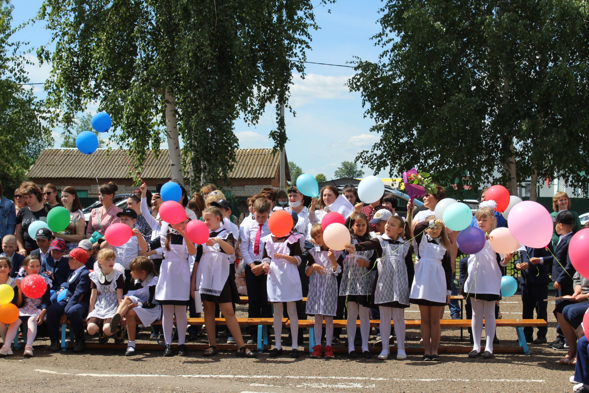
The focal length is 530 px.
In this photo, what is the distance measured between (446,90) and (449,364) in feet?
43.5

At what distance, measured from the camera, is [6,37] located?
20.0 meters

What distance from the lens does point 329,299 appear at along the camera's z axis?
579cm

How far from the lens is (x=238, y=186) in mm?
32625

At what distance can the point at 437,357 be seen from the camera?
562 centimetres

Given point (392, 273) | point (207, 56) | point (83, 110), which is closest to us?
point (392, 273)

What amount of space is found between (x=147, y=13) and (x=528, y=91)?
1184 centimetres

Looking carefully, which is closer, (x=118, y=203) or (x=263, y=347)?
(x=263, y=347)

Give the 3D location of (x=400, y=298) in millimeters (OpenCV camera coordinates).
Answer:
(1126, 1084, 5590)

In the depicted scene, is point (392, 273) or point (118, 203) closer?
point (392, 273)

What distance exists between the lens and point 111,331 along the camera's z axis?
591 centimetres

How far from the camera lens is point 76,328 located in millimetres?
6137

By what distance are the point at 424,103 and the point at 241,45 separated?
23.7 feet

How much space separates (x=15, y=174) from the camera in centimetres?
2684

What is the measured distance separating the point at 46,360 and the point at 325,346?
3.08 metres

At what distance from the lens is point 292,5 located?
14859 millimetres

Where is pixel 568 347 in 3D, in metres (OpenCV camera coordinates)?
(3.03, 1.66, 5.82)

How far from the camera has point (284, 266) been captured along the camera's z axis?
230 inches

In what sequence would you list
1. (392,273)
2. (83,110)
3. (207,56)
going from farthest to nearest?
(83,110) → (207,56) → (392,273)

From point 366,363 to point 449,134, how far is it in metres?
12.1

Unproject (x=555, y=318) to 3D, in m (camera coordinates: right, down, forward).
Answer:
(3.94, 1.84, 7.97)

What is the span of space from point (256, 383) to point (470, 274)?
2642 millimetres

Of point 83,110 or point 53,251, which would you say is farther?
point 83,110
